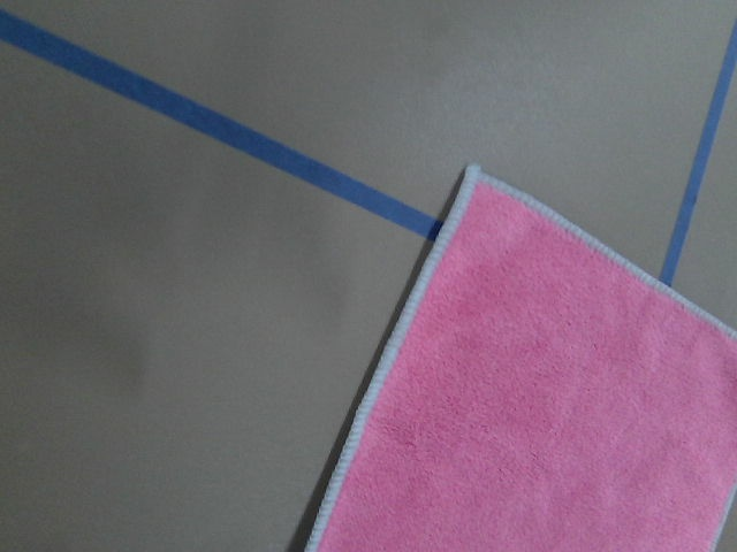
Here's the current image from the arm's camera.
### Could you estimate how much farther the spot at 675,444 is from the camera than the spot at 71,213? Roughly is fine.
0.10 m

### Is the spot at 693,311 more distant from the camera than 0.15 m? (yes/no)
yes

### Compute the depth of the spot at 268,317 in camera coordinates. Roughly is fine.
0.22 m

